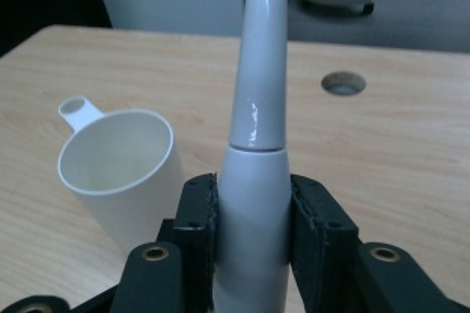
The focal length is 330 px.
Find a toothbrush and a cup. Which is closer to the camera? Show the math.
Toothbrush: pixel (255, 191), depth ≈ 8.5 cm
Cup: pixel (119, 161), depth ≈ 24.6 cm
Comparison: 8.5 < 24.6
Closer: toothbrush
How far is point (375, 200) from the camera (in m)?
0.27
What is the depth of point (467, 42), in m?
1.39
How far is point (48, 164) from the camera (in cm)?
35.4
